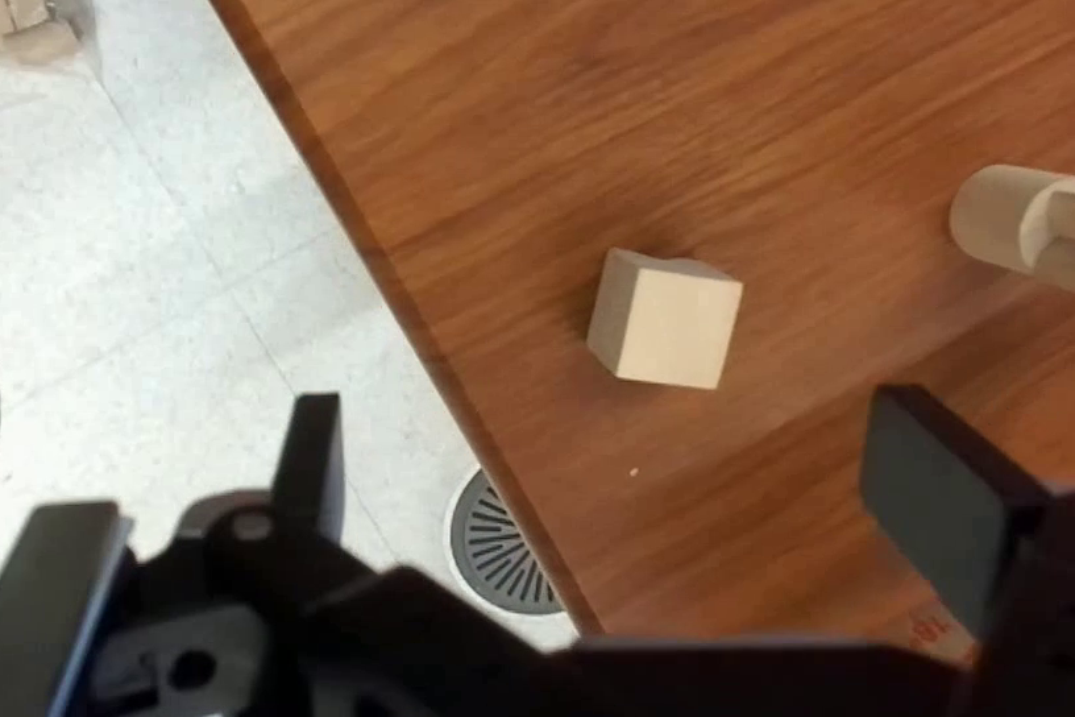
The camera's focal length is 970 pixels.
Depth estimate for the block @ x=664, y=314, please. In centimeters, please.
approximately 25.2 cm
Is the breadth of the block @ x=664, y=314 smaller than 2 cm?
nope
